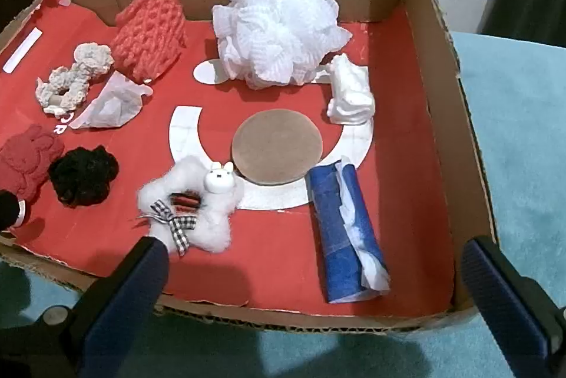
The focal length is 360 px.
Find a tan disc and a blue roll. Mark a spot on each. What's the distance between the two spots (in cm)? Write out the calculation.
Tan disc: at (275, 146), depth ≈ 21.4 cm
Blue roll: at (357, 274), depth ≈ 15.6 cm
Gap across the image ≈ 7.1 cm
Depth gap = 21.4 - 15.6 = 5.8 cm
Straight-line distance = sqrt(gap across the image^2 + depth gap^2) = sqrt(7.1^2 + 5.8^2) = 9.2 cm
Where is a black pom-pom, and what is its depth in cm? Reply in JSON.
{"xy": [82, 176], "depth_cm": 17.5}
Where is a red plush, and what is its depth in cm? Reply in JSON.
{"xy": [147, 45], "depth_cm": 24.4}
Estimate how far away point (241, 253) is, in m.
0.177
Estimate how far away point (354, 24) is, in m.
0.313
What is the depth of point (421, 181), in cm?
18.4
